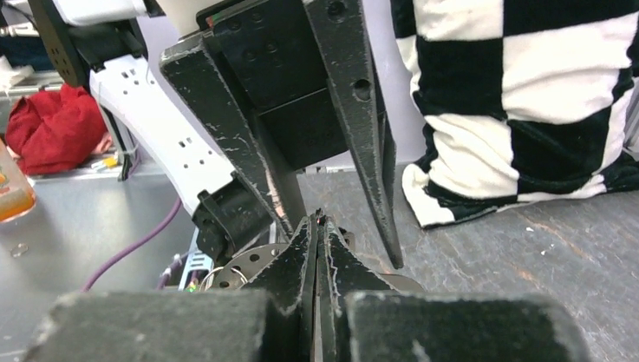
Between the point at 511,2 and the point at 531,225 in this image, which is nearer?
the point at 511,2

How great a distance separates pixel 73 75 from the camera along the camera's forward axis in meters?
0.416

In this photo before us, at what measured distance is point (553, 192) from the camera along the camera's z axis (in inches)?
22.04

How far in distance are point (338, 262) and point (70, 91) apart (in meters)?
0.960

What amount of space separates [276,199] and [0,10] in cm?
62.9

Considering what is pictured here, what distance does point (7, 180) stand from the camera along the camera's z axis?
0.592 metres

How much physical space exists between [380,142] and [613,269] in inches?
19.87

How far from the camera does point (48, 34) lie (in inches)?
15.61

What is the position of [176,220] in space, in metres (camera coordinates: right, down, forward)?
(-0.232, 0.063, 0.610)

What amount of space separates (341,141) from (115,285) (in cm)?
44.5

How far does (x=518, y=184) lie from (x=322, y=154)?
1.471ft

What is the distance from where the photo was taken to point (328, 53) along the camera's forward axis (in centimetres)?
15.0

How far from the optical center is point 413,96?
2.022 ft

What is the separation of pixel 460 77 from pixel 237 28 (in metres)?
0.440

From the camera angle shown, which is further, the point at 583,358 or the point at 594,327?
the point at 594,327

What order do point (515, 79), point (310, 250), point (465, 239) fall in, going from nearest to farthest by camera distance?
point (310, 250), point (515, 79), point (465, 239)

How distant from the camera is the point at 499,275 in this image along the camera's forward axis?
1.634ft

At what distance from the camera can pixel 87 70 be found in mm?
420

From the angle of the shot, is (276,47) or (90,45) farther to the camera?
(90,45)

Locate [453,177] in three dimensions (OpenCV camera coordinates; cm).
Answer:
(21.0, -0.5, 58.2)

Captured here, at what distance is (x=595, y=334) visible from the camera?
42.4 centimetres

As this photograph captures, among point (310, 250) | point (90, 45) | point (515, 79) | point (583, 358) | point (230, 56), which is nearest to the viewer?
point (583, 358)

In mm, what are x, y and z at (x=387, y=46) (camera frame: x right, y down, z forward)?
(118, -230, 640)
